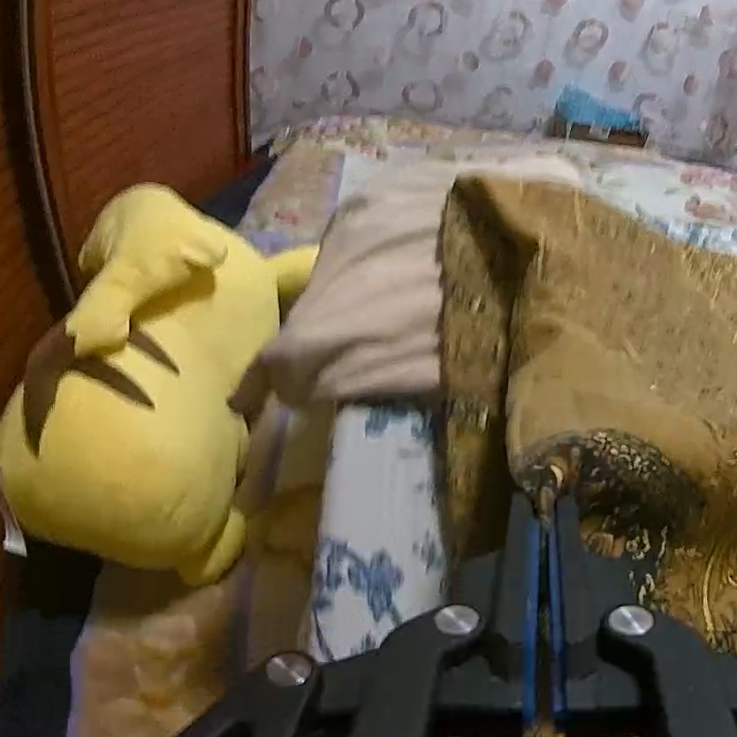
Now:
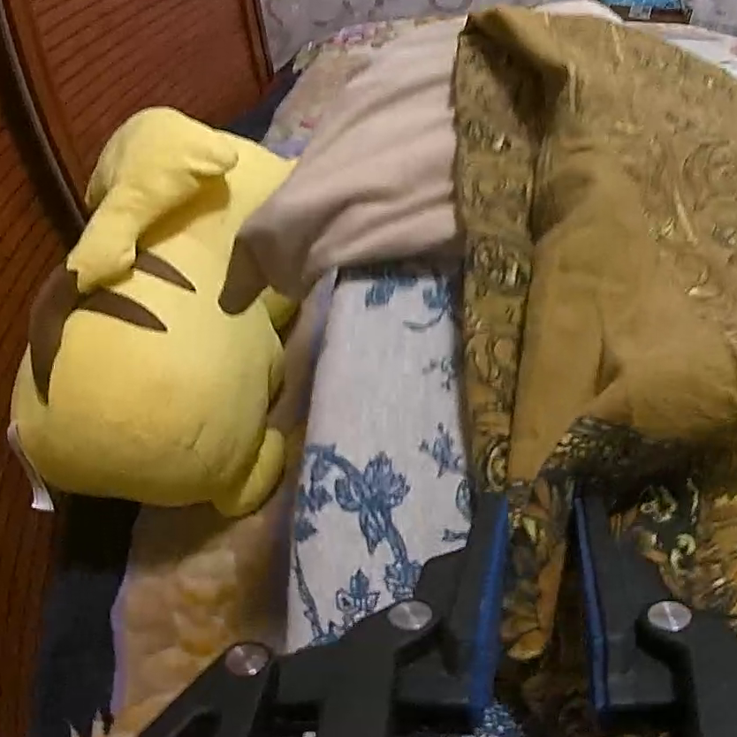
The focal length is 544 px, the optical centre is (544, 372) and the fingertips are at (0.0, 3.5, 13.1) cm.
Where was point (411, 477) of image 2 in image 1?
[405, 570]
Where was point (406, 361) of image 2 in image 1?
[399, 481]
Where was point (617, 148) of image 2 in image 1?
[574, 309]
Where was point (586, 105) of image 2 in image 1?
[550, 272]
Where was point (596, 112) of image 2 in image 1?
[558, 278]
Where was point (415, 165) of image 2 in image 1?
[409, 316]
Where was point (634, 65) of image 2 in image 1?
[591, 234]
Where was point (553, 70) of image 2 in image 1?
[525, 241]
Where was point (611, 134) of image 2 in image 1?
[569, 298]
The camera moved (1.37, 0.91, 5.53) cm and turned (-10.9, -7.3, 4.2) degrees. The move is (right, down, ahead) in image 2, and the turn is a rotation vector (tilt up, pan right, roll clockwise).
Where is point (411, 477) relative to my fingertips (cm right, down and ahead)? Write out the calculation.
Match in image 1: (405, 570)
Lens distortion: too large to triangulate
Depth by eye: about 13.8 cm
Right of the camera: about -3.5 cm
Down from the camera: about 2.8 cm
Offset = (right, down, depth) - fingertips = (-3.5, 2.8, 13.8) - (0.0, 3.5, 13.1) = (-3.5, -0.7, 0.7) cm
Between the fingers? maybe
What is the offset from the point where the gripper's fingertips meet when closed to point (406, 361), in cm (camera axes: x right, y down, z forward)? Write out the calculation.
Match in image 1: (399, 481)
Lens distortion: small
With the camera's turn undone = (399, 481) rotated by (10.9, 7.3, -4.2) degrees = (478, 382)
Disparity in x = 478 - 406 = 72 px
Pixels from centre = 478 - 544 = -66 px
Depth = (focal length * move right - pixels from centre * move ahead) / disparity = (544 * 1.37 - (-66) * 5.53) / 72 = (745.28 - (-364.98)) / 72 = 1110.26 / 72 = 15.4 cm
Right of the camera = (x - centre x) * depth / focal length = (406 - 544) * 15.4 / 544 = -3.9 cm
Down from the camera = (y - centre y) * depth / focal length = (361 - 372) * 15.4 / 544 = -0.3 cm
Offset = (right, down, depth) - fingertips = (-3.9, -0.3, 15.4) - (0.0, 3.5, 13.1) = (-3.9, -3.8, 2.3) cm
Between the fingers? no
